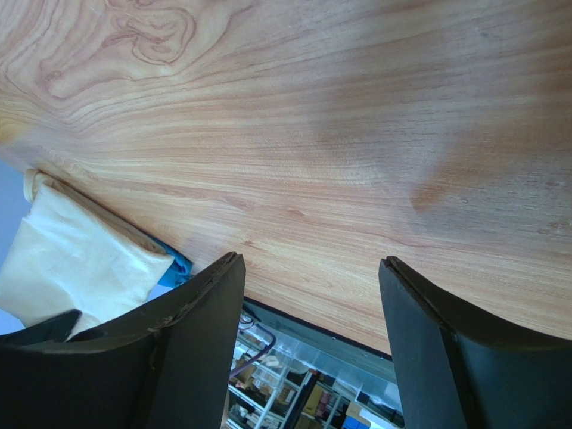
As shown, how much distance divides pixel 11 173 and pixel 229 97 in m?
0.787

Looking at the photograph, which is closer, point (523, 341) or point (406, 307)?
point (523, 341)

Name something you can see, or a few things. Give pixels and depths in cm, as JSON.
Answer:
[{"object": "cream shirt", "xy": [70, 259], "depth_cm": 54.7}]

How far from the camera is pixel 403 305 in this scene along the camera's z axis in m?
0.106

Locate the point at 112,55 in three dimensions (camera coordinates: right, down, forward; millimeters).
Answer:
(-68, -63, 156)

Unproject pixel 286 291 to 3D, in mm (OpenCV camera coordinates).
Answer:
(2, 76, 381)

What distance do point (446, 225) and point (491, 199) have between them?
2.6 centimetres

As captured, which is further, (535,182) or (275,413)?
(275,413)

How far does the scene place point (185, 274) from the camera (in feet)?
1.948

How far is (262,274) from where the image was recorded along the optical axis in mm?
380

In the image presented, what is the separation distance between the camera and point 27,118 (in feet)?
1.059

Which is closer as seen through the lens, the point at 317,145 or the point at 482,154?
the point at 482,154

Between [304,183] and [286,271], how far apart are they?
6.32 inches

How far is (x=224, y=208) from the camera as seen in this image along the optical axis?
253 millimetres

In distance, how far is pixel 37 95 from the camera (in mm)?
253

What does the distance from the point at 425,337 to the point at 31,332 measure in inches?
24.60

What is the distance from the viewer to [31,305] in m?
0.591

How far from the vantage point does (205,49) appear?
0.121 meters
